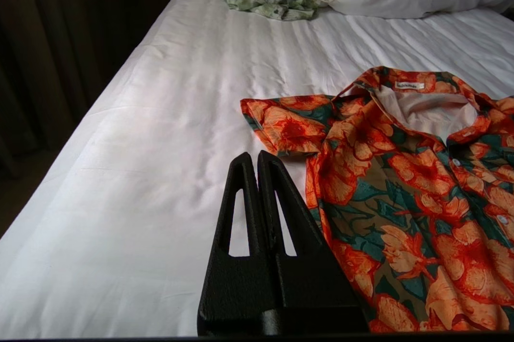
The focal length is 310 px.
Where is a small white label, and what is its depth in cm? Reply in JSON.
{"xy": [402, 85], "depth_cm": 65.4}
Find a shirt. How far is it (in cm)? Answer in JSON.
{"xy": [417, 147], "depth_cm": 50.1}
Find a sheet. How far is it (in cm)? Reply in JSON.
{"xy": [93, 271], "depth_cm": 27.1}
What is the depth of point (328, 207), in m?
0.375
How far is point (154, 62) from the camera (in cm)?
64.9
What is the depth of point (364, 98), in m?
0.573
